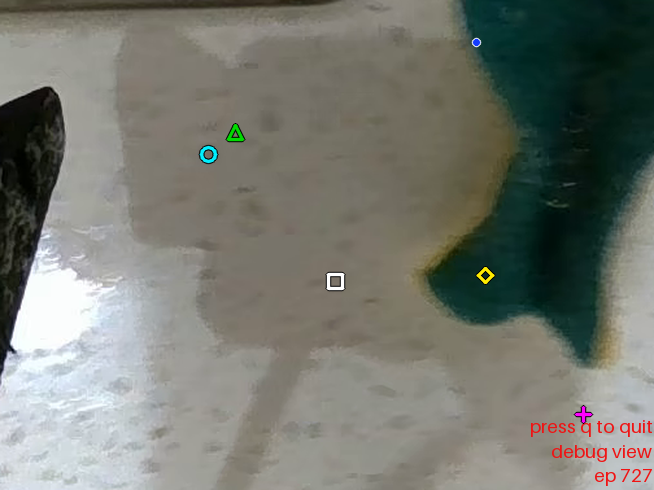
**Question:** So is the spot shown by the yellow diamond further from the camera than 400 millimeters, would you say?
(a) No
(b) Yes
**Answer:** (a)

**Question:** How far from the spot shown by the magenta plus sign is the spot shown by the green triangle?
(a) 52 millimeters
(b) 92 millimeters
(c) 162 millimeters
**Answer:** (b)

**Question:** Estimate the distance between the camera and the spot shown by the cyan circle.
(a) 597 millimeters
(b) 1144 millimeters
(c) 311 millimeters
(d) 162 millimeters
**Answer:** (d)

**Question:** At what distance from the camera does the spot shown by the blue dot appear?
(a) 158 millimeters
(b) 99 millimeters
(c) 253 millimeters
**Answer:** (a)

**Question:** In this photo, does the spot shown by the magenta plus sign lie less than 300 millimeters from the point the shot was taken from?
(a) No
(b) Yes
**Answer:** (b)

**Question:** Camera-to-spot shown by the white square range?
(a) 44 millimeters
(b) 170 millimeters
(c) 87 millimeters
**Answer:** (b)

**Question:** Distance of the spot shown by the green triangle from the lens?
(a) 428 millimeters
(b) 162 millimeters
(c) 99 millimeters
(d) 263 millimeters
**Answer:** (b)

